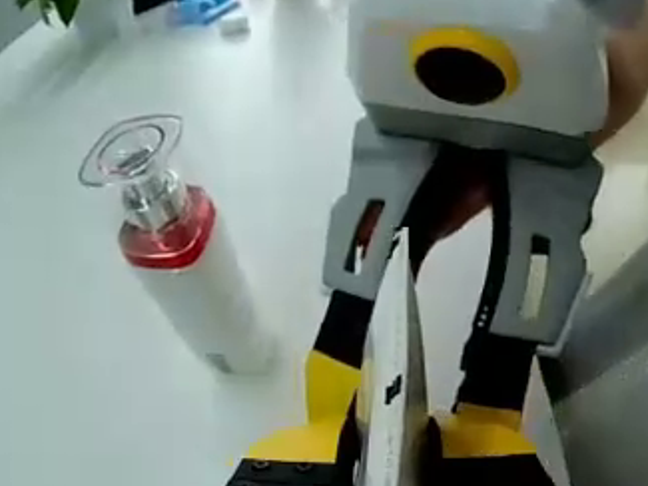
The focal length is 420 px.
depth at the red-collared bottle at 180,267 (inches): 6
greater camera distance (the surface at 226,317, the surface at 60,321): surface at 60,321
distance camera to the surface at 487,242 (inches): 12
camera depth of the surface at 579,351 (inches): 9
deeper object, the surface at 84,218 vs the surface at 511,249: surface at 84,218
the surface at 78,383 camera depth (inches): 10
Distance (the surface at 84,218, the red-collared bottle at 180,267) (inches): 11
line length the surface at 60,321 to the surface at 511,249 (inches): 13
